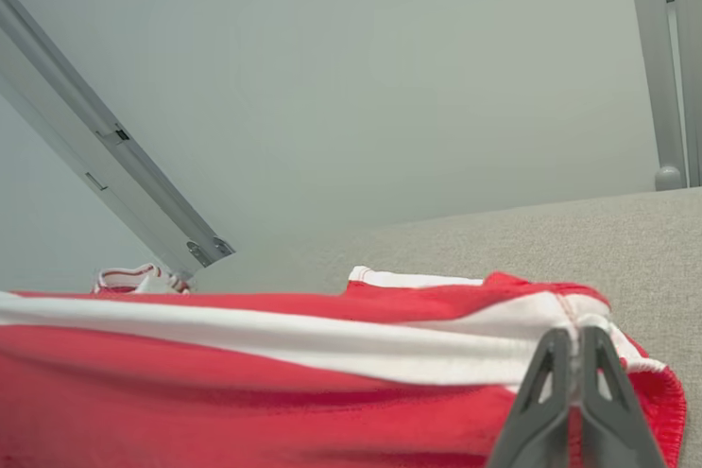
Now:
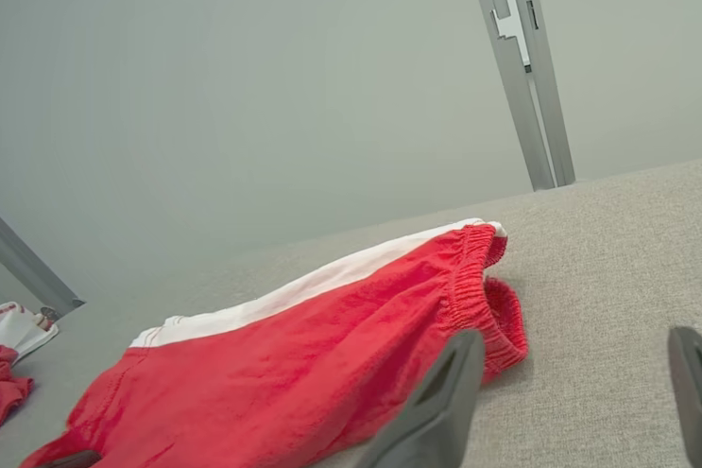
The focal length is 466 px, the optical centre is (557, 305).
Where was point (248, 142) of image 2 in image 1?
[369, 101]
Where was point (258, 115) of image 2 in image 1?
[379, 74]
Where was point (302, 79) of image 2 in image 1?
[425, 36]
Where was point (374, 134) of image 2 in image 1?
[494, 98]
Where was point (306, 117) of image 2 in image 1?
[426, 77]
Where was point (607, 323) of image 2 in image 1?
out of view
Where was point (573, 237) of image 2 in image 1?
out of view
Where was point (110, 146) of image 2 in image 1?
[243, 98]
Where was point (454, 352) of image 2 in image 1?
on the gripper
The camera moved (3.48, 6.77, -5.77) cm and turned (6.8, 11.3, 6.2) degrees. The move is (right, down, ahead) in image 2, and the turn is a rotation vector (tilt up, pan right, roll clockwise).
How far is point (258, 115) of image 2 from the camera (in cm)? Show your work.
In image 1: (379, 74)
Lens distortion: small
Without the rotation = (379, 74) rotated by (-6.8, -11.3, -6.2) degrees = (253, 146)
Parallax in y = 146 - 115 = 31 px
Pixels from centre = 146 - 305 = -159 px
Depth = (focal length * move down - pixels from centre * move ahead) / parallax = (466 * 6.77 - (-159) * (-5.77)) / 31 = (3154.82 - 917.43) / 31 = 2237.39 / 31 = 72.2 cm
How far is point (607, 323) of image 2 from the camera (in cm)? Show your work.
In image 1: out of view, so can't triangulate
Estimated depth ≈ 27.7 cm
